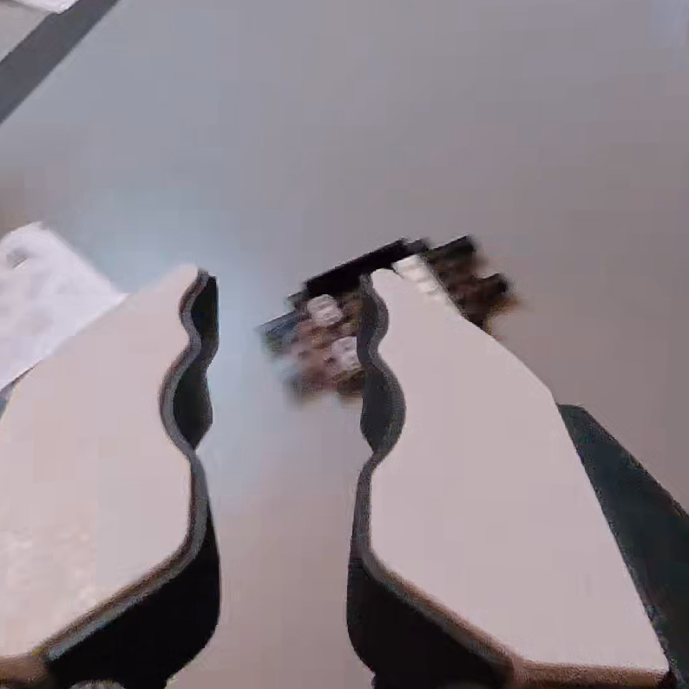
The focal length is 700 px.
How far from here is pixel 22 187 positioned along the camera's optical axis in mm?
362

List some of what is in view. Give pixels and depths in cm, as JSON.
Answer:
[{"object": "table", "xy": [406, 2], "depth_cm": 42.0}]

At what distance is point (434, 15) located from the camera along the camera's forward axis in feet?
1.336

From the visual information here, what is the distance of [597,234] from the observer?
11.68 inches

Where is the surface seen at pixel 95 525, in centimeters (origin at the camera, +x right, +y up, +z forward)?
(-2.7, -1.9, 7.3)

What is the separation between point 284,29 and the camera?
419mm

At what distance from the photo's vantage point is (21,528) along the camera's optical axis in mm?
72

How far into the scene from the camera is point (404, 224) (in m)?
0.314

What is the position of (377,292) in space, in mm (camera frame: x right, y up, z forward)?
(5, 9, 118)

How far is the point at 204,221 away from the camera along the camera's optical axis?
330 millimetres

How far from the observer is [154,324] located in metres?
0.105
